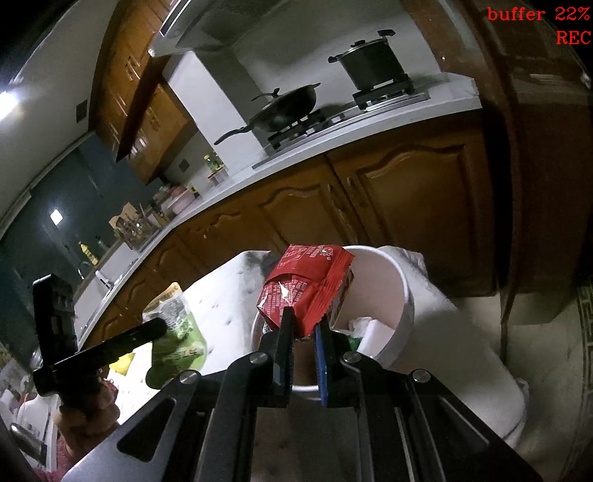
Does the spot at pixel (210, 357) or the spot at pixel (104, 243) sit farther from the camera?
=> The spot at pixel (104, 243).
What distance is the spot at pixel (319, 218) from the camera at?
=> About 0.816 m.
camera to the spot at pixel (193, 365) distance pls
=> About 0.175 m.
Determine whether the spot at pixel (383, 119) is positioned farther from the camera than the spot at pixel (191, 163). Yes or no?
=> No.
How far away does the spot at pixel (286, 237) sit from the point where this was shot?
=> About 0.983 m.
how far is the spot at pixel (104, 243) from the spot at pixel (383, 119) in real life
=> About 2.231 m.
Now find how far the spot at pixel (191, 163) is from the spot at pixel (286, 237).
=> About 1.377 m.
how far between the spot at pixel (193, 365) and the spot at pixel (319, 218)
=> About 0.700 m.
